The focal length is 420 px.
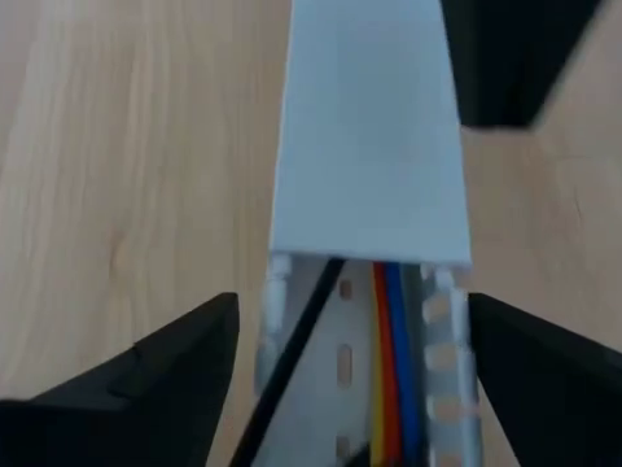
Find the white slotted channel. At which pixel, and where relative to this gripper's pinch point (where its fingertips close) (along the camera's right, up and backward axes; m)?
[325,400], offset (-0.007, -0.033, -0.023)

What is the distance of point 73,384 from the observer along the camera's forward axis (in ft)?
0.20

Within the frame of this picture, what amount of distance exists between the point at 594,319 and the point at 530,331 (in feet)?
0.31

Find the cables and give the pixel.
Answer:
[401,350]

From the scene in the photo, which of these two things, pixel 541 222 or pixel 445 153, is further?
pixel 541 222

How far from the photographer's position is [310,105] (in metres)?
0.12

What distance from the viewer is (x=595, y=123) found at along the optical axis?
184 mm

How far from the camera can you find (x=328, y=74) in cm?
12.1

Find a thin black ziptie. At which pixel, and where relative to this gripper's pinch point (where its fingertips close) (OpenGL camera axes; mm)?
[289,363], offset (-19, -21, -24)

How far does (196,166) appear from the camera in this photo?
164mm

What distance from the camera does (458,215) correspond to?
109 mm

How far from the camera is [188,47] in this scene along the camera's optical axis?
0.19 metres

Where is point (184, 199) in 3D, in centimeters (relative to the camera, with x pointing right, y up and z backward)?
(-4.7, 1.3, -15.9)

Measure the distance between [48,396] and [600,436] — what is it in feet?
0.27

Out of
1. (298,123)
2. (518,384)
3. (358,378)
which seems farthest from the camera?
(358,378)

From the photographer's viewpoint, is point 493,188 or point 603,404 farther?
point 493,188

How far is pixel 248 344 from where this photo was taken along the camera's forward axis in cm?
14.0

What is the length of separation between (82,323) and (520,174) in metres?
0.17

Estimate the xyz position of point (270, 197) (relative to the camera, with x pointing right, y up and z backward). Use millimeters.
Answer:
(-15, 14, -161)

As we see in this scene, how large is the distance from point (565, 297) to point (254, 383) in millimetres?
117
